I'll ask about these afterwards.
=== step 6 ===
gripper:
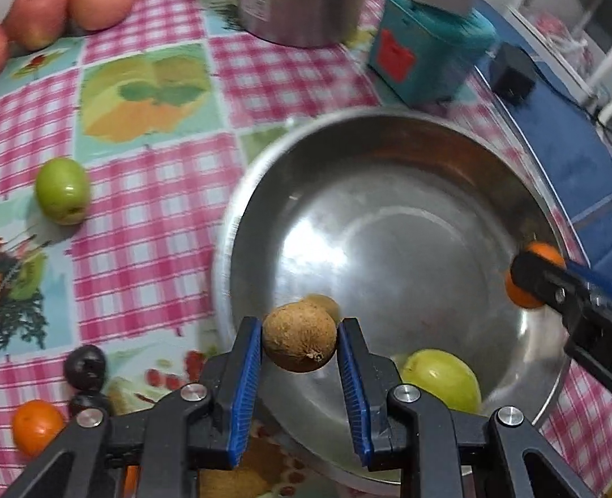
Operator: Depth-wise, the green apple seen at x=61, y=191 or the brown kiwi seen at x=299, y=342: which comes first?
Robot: the brown kiwi
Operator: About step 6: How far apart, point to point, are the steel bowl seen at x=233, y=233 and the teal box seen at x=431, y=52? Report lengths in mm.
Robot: approx. 190 mm
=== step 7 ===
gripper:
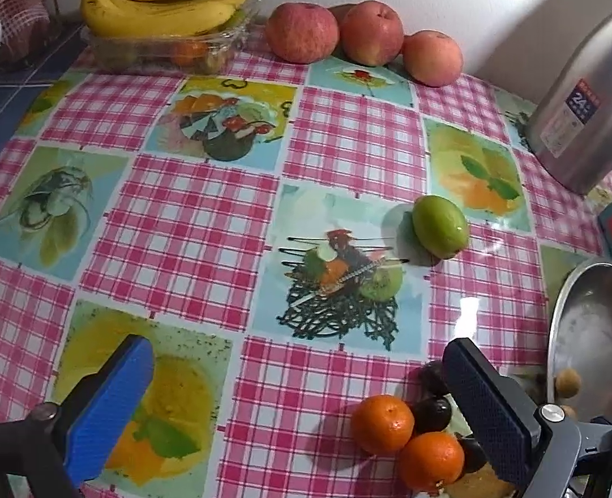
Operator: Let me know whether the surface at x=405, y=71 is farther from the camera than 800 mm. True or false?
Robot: false
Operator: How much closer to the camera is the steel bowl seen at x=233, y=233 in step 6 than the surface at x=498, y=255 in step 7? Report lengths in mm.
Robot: 97 mm
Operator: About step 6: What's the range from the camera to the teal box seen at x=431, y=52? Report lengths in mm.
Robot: approx. 212 mm
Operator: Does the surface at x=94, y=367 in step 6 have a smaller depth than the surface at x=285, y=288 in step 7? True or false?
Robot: true
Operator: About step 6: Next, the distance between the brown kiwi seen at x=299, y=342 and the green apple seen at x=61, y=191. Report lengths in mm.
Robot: approx. 162 mm
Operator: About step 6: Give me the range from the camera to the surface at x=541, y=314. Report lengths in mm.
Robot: approx. 202 mm
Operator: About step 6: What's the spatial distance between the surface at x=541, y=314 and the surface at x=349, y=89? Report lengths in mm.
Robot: approx. 230 mm
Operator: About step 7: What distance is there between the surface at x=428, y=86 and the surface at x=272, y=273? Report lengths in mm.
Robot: approx. 303 mm
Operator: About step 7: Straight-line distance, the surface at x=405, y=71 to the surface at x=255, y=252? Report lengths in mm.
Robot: approx. 303 mm
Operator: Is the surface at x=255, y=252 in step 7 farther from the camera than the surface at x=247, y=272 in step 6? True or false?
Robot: true
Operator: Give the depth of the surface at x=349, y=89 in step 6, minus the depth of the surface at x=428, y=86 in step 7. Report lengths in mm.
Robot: -103 mm
